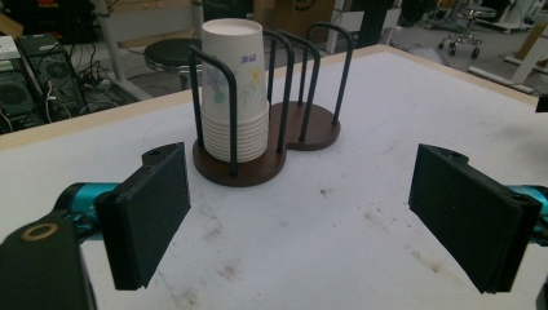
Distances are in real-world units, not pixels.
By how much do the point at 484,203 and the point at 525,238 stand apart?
0.41 inches

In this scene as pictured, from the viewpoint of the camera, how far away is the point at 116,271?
68 millimetres

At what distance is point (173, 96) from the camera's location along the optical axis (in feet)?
1.54

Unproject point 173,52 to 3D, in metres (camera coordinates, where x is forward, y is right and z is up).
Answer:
(1.136, -0.408, 0.418)

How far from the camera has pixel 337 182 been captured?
307 mm

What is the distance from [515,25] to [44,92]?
4.89 metres

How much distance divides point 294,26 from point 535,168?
2372 mm

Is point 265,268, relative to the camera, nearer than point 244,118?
Yes

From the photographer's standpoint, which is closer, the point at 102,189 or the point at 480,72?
the point at 102,189

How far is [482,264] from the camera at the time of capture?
0.232 feet

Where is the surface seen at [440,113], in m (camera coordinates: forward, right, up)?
(0.458, 0.272, 0.069)

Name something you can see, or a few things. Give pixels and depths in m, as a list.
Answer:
- cup holder (304, 127): 0.330 m

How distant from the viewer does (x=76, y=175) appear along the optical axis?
0.28 metres

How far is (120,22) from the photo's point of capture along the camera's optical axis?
1468mm

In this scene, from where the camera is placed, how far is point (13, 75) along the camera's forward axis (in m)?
1.05

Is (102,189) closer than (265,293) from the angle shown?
Yes

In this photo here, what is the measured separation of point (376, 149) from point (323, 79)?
0.691 ft

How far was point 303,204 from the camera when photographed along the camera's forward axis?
0.911ft
